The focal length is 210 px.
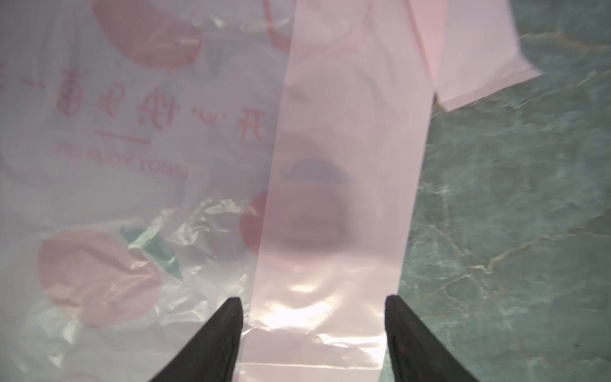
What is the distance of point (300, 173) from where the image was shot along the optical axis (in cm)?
11.7

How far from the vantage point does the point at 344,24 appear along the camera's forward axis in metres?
0.113

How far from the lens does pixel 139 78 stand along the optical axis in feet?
0.359

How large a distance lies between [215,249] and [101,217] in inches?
2.38

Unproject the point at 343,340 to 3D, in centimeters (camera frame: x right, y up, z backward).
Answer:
(2.0, -8.3, -12.5)

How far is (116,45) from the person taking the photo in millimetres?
108

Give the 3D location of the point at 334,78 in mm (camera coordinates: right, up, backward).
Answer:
(14, 55, -115)

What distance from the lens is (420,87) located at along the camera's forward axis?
118 mm

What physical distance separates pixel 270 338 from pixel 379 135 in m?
0.123

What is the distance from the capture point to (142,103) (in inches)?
4.34

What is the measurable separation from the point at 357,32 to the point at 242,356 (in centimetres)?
17.8

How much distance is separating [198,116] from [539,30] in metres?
0.193

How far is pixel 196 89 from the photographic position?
0.111 m

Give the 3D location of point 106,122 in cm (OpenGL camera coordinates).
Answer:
(-10.4, 3.1, -11.0)

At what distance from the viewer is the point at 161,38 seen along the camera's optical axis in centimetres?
10.9

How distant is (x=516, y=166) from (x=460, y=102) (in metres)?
0.048

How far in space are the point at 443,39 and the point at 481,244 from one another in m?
0.111

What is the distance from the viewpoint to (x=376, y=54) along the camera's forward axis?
0.115 metres
